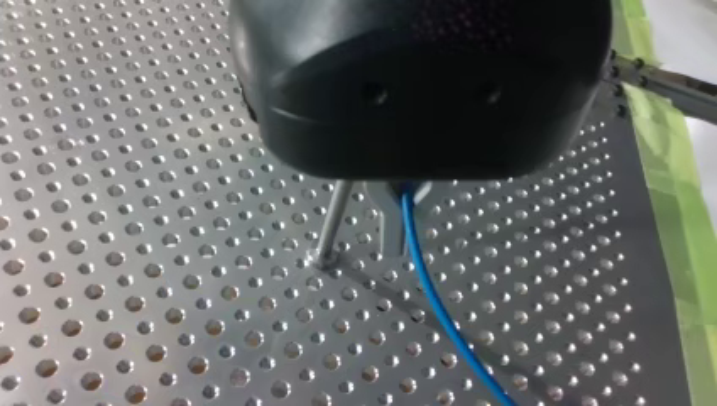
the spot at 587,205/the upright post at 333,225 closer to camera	the upright post at 333,225
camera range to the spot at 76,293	249 mm
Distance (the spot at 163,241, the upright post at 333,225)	94 mm
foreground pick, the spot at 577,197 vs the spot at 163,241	the spot at 163,241
